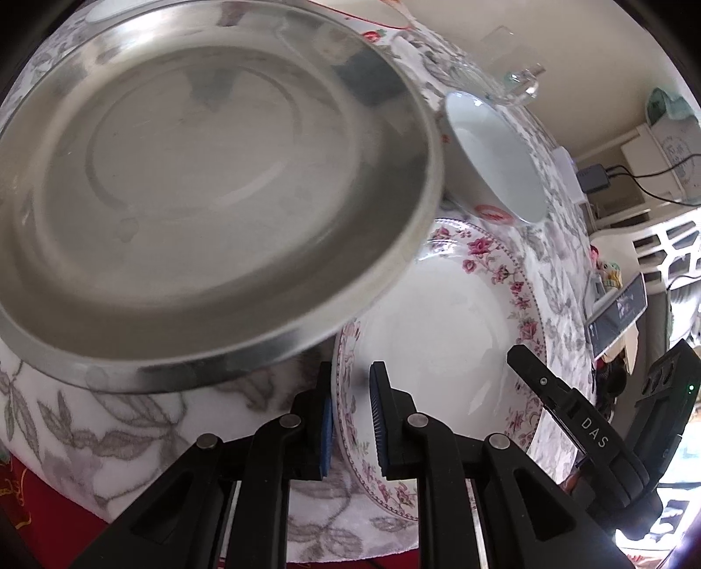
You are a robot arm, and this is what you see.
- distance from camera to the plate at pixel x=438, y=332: 6.0 inches
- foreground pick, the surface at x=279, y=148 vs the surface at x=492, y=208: the surface at x=279, y=148
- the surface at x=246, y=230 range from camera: 3.9 inches
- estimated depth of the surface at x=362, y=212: 4.3 inches
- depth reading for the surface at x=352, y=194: 4.6 inches
